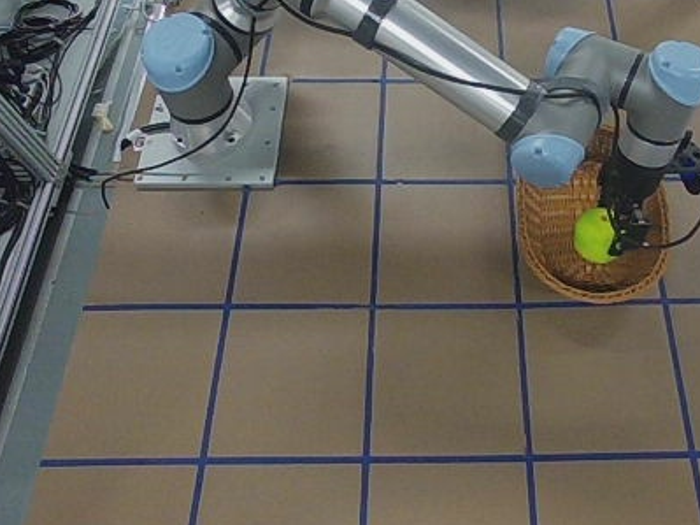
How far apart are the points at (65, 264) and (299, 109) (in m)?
1.209
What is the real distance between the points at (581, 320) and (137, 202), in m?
0.804
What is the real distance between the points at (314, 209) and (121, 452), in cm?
47.9
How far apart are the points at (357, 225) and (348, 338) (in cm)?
20.6
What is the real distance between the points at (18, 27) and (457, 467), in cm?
226.1
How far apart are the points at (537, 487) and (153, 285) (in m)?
0.695
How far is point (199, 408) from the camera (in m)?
0.983
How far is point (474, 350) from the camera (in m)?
1.030
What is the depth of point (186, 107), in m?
1.082
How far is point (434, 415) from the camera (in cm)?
98.0
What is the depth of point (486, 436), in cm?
96.2
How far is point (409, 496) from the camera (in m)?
0.923
